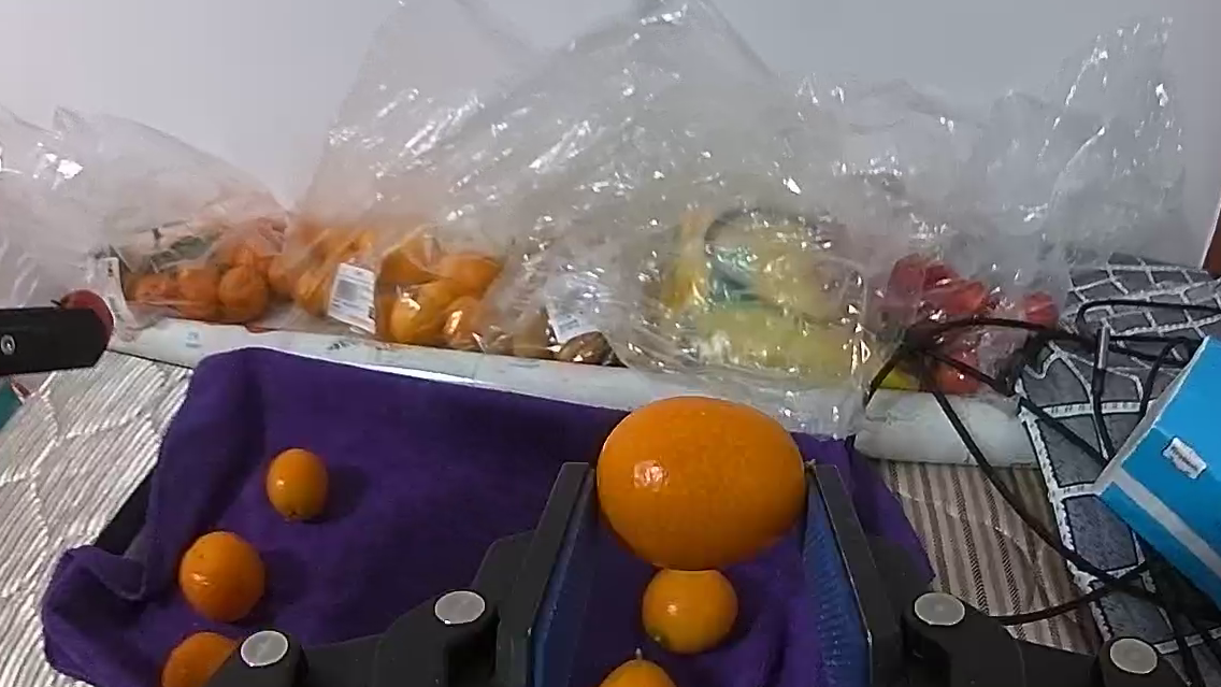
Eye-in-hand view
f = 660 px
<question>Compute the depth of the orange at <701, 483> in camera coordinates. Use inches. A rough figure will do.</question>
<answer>~4 in.</answer>
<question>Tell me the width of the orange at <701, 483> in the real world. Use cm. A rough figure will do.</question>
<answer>~4 cm.</answer>
